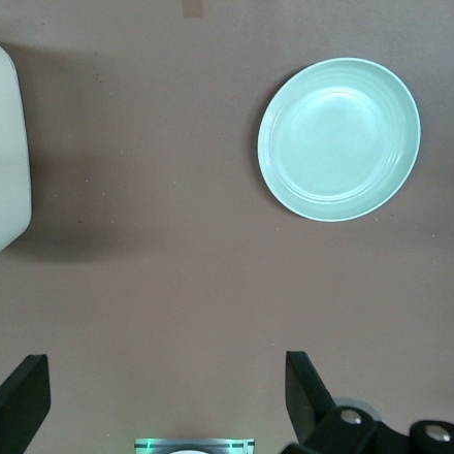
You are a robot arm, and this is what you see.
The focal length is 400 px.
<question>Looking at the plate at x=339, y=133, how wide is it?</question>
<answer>19.9 cm.</answer>
